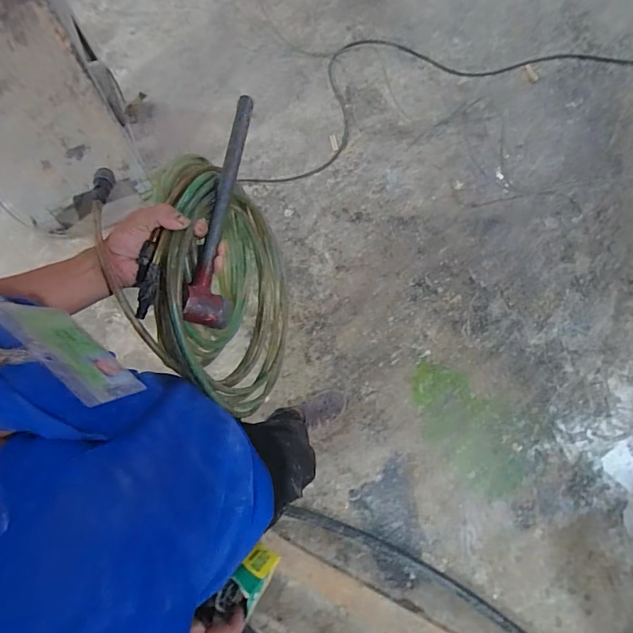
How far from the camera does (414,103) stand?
1.77m

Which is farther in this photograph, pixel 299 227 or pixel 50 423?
pixel 299 227

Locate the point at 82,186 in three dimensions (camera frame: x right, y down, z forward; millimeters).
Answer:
(-920, -509, 1617)

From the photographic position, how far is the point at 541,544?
132.6 centimetres

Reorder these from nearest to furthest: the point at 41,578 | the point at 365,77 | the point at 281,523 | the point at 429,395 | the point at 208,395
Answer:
the point at 41,578, the point at 208,395, the point at 281,523, the point at 429,395, the point at 365,77

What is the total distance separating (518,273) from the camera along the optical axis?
1.57 meters

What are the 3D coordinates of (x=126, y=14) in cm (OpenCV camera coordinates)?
(-100.7, -159.8, 218.2)

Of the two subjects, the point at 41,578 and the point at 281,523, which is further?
the point at 281,523

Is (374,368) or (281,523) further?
(374,368)

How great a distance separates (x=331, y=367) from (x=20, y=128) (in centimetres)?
133.5

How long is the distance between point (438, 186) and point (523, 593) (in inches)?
57.22

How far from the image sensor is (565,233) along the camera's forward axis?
1.59 meters

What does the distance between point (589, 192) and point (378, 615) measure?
5.534 feet

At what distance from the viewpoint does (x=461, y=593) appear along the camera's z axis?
4.226ft

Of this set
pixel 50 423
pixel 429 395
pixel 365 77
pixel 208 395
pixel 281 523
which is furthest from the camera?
pixel 365 77

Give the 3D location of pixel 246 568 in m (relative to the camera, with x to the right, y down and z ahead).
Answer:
(-0.118, 0.427, 0.698)

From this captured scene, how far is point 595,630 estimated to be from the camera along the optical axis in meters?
1.28

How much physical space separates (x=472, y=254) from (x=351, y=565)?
1.18 meters

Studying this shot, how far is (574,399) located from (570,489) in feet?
0.99

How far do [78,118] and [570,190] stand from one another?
185.5 cm

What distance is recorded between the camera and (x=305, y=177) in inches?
68.06

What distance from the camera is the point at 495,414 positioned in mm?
1430

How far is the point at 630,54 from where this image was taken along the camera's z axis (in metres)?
1.81
